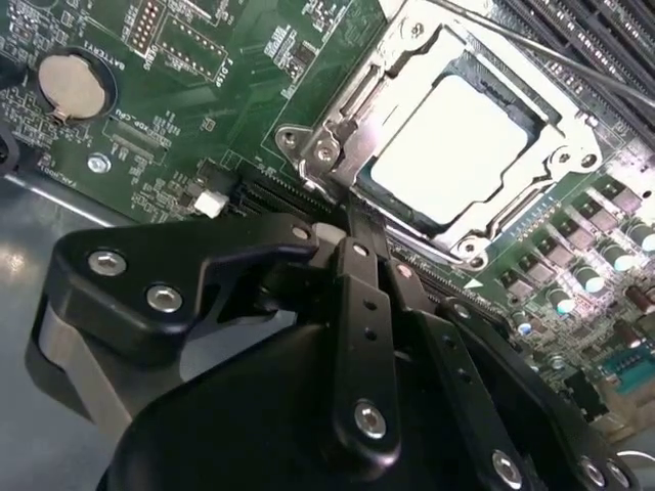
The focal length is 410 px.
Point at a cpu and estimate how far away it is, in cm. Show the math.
Pixel: (452, 143)
Endpoints: (411, 206), (493, 102)
Size in the image = sqrt((493 - 411)^2 + (206 - 102)^2) = 132 px
Actual size: about 4.4 cm
Distance from the camera = focal length * actual size / size in the image = 410 * 4.4 / 132 = 13.7 cm
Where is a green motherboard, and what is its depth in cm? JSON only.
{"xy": [185, 114], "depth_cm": 13.9}
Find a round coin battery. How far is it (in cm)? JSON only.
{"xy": [71, 84], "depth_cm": 12.8}
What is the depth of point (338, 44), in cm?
12.8
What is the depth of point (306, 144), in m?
0.142
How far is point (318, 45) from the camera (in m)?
0.128
